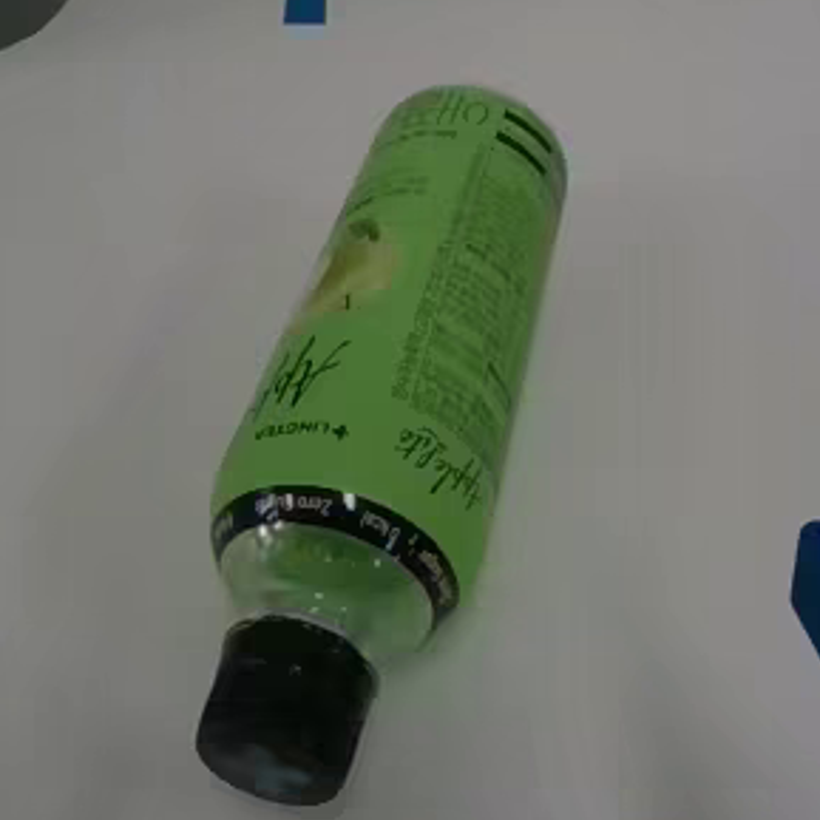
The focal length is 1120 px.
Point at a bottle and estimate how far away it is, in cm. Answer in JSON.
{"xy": [364, 480], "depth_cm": 22.7}
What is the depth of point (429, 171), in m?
0.31
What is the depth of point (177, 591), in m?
0.27
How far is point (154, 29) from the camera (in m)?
0.50
